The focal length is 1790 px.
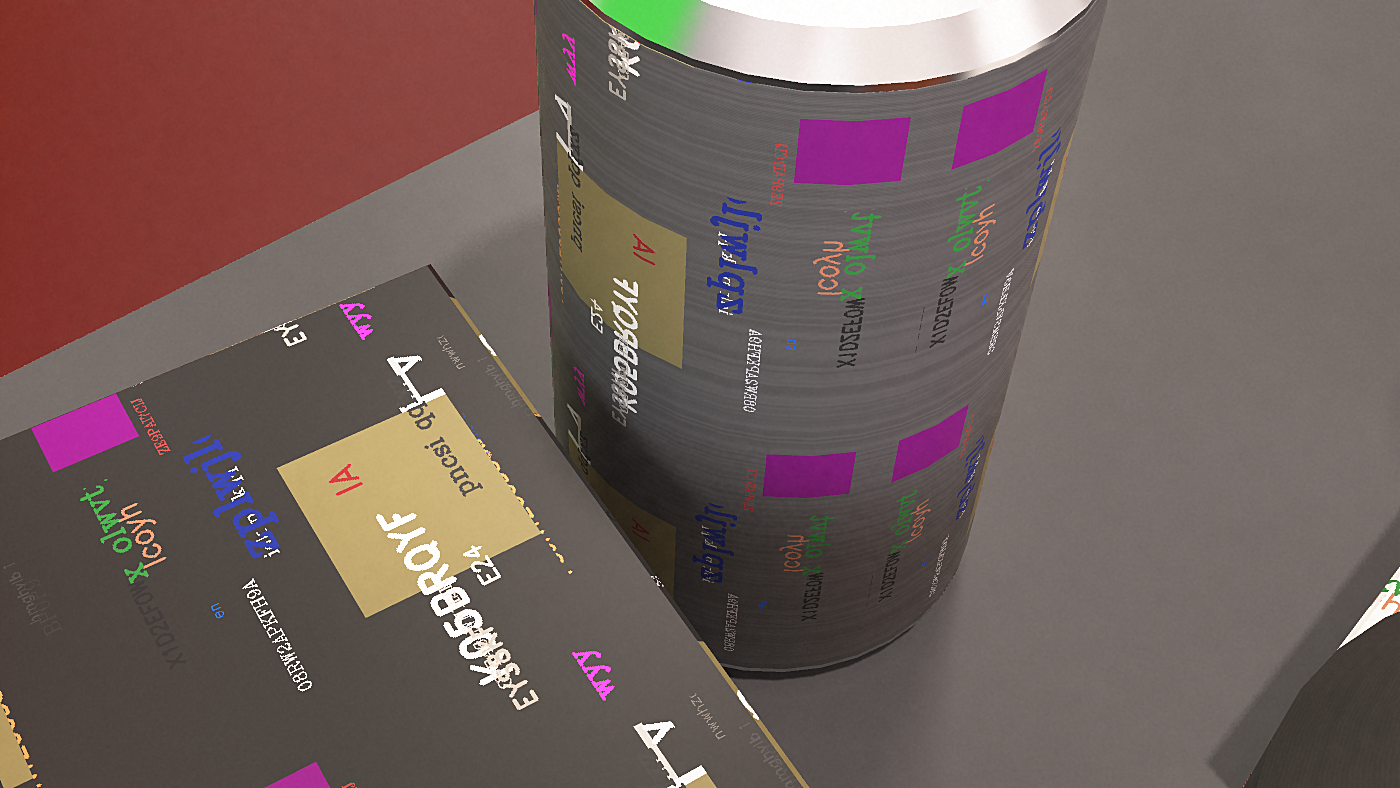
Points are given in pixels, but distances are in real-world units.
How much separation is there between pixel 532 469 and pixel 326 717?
3.6cm

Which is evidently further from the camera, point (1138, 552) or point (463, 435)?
point (1138, 552)

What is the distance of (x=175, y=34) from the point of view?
132.9 centimetres

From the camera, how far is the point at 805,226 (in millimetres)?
194

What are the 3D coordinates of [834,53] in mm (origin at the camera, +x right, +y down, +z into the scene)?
(13, -34, 178)

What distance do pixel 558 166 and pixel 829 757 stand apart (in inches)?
3.98

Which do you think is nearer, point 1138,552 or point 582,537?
point 582,537

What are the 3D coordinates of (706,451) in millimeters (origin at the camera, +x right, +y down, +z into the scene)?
(1, 7, 228)

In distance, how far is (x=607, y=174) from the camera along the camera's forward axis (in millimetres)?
201

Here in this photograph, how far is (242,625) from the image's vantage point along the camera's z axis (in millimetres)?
185

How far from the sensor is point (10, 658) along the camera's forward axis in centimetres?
18.1

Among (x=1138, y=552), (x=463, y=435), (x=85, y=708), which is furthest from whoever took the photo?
(x=1138, y=552)

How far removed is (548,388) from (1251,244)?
0.134 m

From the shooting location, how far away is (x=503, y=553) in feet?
0.627

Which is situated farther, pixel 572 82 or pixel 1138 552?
pixel 1138 552

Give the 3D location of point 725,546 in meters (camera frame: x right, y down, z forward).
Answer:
(0.003, 0.021, 0.243)

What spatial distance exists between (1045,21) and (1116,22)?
19.9 cm

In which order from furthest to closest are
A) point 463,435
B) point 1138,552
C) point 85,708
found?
1. point 1138,552
2. point 463,435
3. point 85,708

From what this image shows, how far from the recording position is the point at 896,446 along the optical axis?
228mm

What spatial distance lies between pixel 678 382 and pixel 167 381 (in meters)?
0.060

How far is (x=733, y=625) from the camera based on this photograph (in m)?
0.257

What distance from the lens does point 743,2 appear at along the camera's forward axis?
180 millimetres

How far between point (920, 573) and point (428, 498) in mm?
90
